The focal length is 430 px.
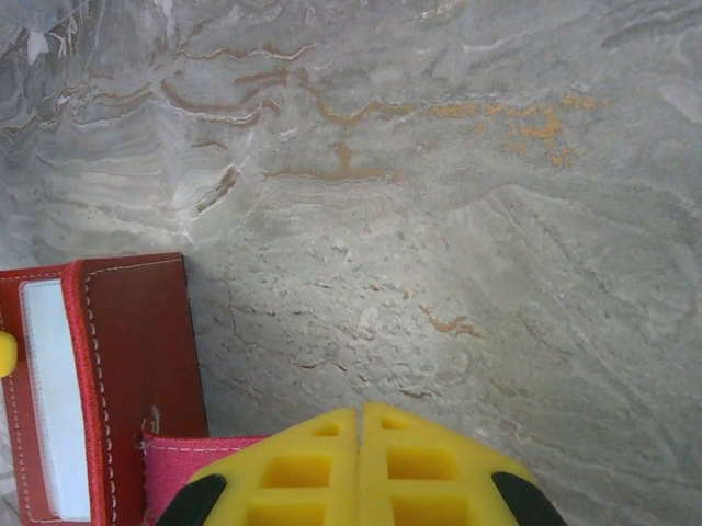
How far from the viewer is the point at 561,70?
0.09 meters

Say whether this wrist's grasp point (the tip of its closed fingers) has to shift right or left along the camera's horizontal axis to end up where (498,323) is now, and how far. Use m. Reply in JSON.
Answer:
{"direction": "right", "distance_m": 0.033}

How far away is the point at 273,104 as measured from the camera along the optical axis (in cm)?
12.9

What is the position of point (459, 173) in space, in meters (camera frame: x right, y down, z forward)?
(0.025, -0.021, 0.100)

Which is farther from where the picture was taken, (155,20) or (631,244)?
(155,20)

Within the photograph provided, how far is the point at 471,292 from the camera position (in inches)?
3.99

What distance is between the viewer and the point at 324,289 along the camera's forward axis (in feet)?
0.41

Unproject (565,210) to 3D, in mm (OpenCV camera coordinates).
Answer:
(44, -11, 89)

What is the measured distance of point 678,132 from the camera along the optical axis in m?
0.08

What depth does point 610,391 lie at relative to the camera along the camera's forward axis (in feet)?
0.29

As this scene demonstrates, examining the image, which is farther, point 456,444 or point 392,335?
point 392,335

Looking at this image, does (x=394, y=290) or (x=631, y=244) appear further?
(x=394, y=290)

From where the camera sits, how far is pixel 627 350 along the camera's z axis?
85 mm

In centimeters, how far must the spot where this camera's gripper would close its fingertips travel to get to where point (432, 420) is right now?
2.6

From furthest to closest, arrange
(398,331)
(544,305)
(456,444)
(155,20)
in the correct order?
(155,20) → (398,331) → (544,305) → (456,444)

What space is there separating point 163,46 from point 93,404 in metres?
0.13

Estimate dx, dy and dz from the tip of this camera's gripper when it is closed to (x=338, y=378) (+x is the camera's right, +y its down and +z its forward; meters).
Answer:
(-0.005, -0.002, 0.032)

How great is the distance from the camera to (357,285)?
119 mm

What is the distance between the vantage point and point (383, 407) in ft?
0.29

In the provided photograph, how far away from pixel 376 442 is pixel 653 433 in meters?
0.06

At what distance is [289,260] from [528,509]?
9.4 cm

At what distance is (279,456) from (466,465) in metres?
0.03

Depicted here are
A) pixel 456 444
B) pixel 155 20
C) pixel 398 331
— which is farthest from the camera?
pixel 155 20

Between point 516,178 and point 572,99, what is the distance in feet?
0.06

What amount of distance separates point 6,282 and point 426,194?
0.16 metres

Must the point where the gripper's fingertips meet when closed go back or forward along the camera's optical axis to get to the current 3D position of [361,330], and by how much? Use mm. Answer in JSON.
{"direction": "forward", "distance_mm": 26}

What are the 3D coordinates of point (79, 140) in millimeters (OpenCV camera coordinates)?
(-124, -56, 193)
